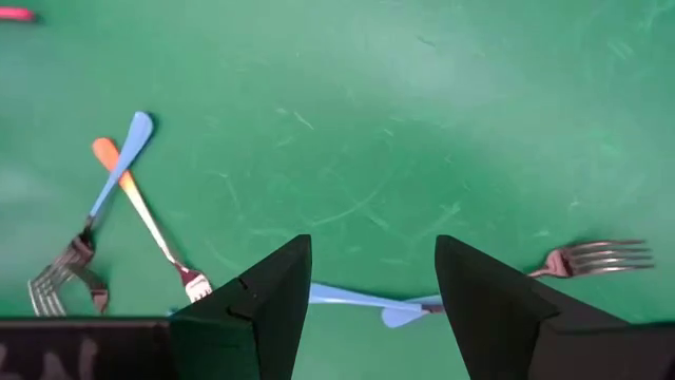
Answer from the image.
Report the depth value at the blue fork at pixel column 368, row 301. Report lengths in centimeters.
~27 centimeters
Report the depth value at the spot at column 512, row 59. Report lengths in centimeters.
~22 centimeters
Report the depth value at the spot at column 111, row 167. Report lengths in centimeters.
~31 centimeters
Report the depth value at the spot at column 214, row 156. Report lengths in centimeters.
~29 centimeters
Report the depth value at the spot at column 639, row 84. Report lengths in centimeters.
~20 centimeters
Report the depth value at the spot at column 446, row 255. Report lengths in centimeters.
~10 centimeters
